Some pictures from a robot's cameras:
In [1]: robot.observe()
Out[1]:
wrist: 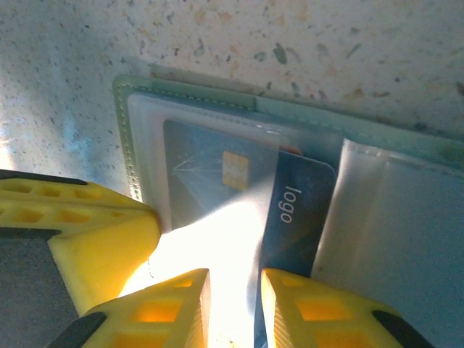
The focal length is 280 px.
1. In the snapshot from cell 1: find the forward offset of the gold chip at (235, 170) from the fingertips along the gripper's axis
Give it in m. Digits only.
0.008
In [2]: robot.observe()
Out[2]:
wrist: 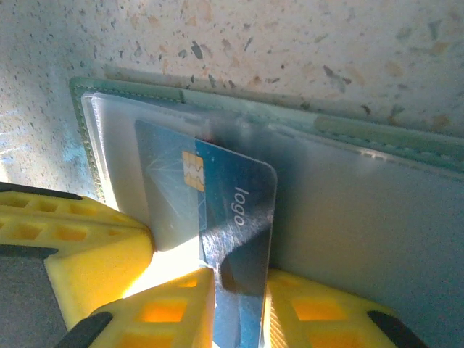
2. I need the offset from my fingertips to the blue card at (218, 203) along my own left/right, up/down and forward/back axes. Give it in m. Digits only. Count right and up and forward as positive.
[-0.005, 0.030, 0.000]
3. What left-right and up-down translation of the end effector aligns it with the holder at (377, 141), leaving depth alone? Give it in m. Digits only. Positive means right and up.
[0.029, 0.053]
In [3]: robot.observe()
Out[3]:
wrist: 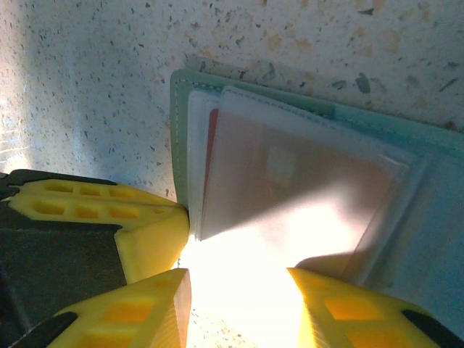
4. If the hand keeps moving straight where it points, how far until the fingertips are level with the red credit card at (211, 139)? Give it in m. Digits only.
0.022
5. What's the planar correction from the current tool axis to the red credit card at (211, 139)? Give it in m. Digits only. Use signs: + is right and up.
[-0.009, 0.042]
